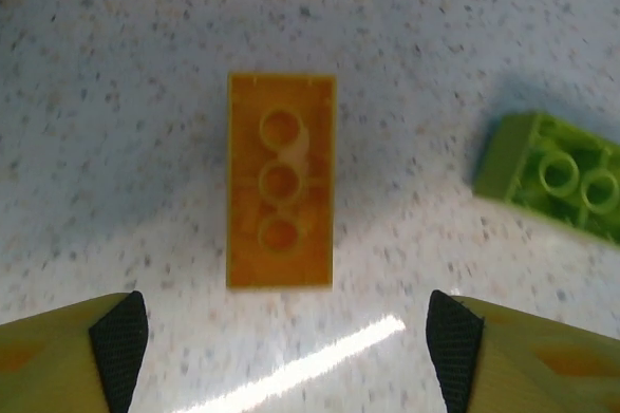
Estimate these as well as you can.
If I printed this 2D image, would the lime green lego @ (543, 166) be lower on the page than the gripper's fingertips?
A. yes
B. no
B.
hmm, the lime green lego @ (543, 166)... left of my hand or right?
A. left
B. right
B.
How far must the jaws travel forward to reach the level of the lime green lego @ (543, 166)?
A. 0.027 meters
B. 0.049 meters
B.
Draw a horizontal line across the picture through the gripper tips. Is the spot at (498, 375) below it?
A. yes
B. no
A.
